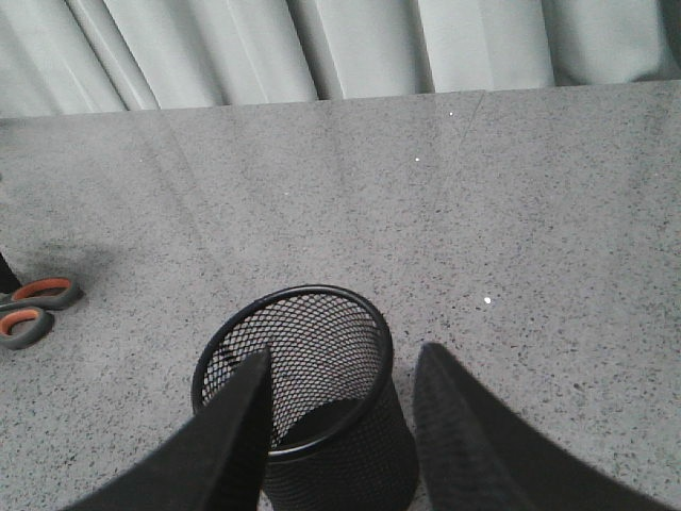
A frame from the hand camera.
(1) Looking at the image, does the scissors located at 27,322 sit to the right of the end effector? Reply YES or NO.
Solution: NO
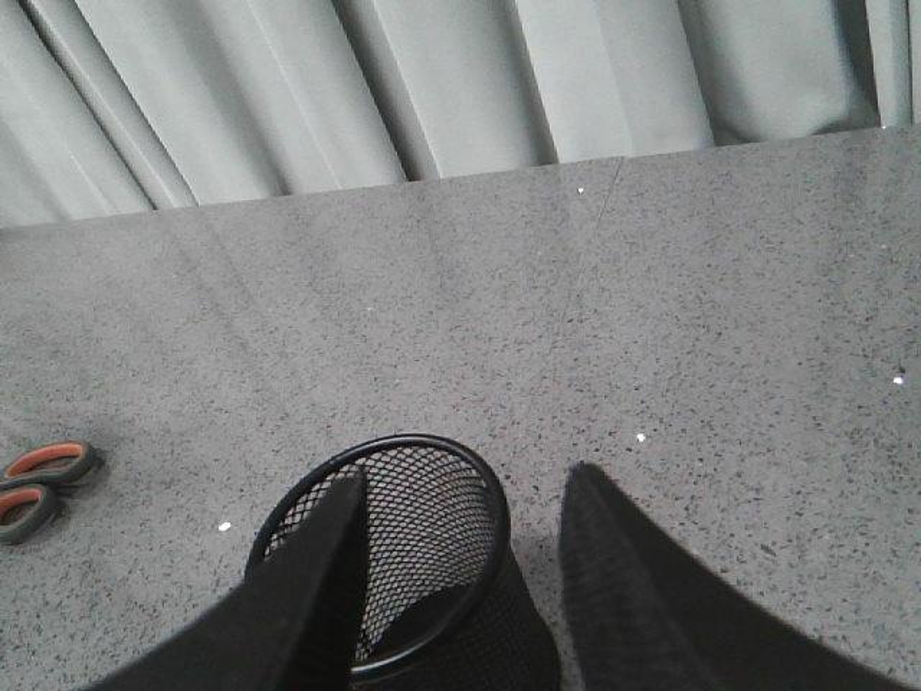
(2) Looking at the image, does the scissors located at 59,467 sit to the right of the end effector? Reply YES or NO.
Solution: NO
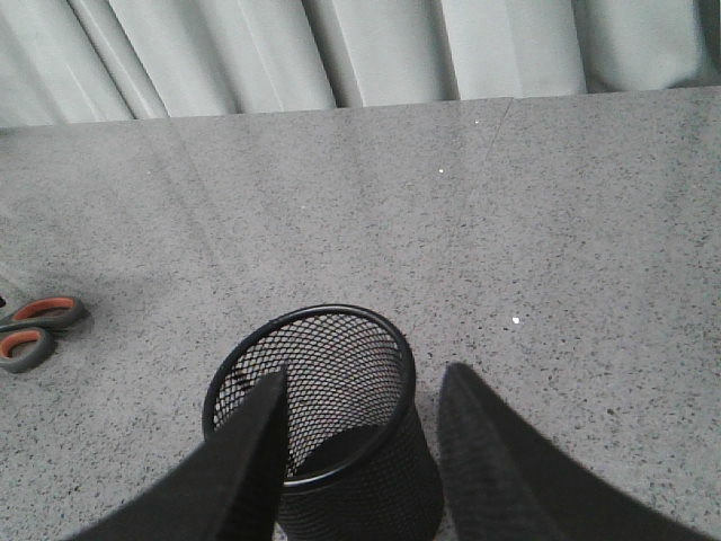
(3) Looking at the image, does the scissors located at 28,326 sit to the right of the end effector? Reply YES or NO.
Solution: NO
